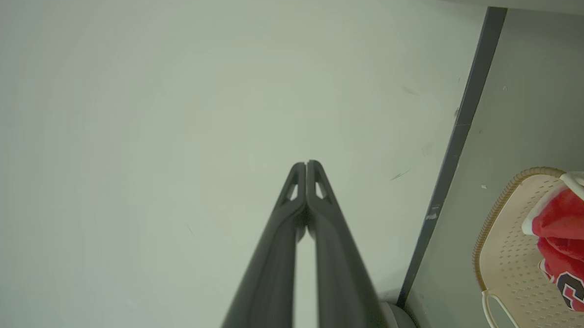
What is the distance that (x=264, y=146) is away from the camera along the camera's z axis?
58.3cm

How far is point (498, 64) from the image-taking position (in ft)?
1.548

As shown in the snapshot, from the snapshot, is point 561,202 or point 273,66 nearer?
point 561,202

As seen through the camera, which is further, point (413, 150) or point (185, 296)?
point (185, 296)

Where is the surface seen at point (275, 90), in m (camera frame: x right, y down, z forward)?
(-0.033, -0.153, 0.501)

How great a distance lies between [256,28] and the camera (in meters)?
0.425

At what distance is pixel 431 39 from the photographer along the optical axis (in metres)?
0.460

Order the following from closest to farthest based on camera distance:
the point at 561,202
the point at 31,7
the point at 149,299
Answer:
the point at 561,202 < the point at 31,7 < the point at 149,299

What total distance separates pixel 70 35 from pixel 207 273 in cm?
75.4

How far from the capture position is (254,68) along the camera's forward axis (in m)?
0.467

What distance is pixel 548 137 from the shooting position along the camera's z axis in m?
0.396

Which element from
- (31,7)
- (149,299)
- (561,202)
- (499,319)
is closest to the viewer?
(561,202)

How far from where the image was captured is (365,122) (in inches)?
22.34

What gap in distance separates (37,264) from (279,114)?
904 mm

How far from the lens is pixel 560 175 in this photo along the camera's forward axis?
0.261m

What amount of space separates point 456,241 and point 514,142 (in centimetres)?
35.7

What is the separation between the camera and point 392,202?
745 mm

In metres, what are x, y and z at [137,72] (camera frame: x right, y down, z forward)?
(-0.283, -0.169, 0.440)

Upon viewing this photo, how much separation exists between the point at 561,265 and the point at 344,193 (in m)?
0.453

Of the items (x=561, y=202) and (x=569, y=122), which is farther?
(x=569, y=122)

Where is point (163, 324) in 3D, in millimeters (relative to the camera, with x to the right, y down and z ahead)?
(-545, 688, 1032)

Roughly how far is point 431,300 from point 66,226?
118.7 cm

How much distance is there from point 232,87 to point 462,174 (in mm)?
621
